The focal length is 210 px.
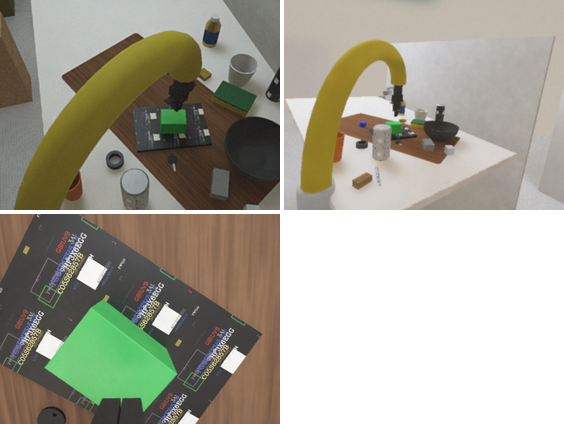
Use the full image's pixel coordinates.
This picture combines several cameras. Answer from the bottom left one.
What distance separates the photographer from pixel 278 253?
7.29 inches

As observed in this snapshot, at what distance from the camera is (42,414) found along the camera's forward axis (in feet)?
0.68

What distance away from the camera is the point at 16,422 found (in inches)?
8.31

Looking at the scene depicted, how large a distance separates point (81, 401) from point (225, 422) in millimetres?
144

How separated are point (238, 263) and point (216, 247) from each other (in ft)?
0.08

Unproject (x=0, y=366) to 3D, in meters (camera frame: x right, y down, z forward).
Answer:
(-0.130, 0.044, 0.200)

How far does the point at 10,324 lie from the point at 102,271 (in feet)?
0.29

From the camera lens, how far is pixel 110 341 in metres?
0.13

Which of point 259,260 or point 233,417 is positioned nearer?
point 259,260

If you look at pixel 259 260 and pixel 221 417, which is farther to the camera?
pixel 221 417

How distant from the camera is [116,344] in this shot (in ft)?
0.44

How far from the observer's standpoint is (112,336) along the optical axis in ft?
0.43

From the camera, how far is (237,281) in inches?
7.44

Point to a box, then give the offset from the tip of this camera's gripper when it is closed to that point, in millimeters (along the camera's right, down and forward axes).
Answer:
[112,359], offset (-8, -18, 29)

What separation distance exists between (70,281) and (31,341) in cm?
6.2

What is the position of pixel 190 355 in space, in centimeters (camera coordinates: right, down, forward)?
(4.5, 3.3, 19.0)

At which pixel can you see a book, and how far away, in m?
[142,292], 0.179 m

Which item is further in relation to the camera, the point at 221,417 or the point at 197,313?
the point at 221,417

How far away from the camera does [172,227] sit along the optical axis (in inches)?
7.06
